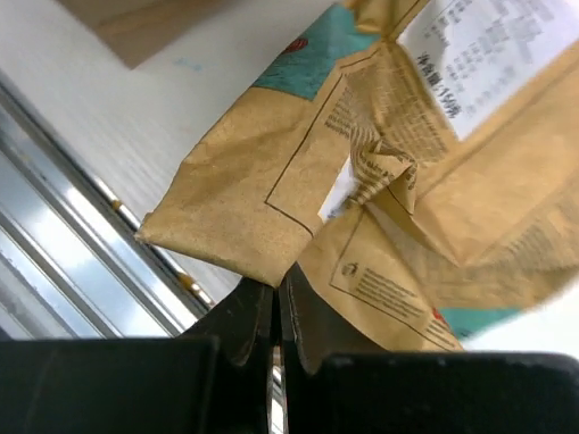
> How far does the spot at pixel (283, 152) lie from the point of view of this shot in mm? Reply in plain English.
Around 118 mm.
> What's the z-distance of the spot at pixel (25, 210) from the camera in mm? Reply in plain English.
It's about 249 mm away.
> Judge whether the spot at pixel (25, 331) lies more than 150 mm away from the camera.
yes
> How far away from the viewer does the spot at pixel (64, 109) sit in mm? Reply in plain English.
About 249 mm from the camera.
> Distance, the spot at pixel (283, 152) to the spot at pixel (192, 13) in mm? Reply in plain English.
Around 169 mm.
> Depth to the spot at pixel (138, 216), please. I need it in mm. Reply in plain English.
About 254 mm.
> Straight-line distance, the spot at pixel (25, 331) to the spot at pixel (138, 216) in mm? Reply in plain English.
My estimate is 93 mm.
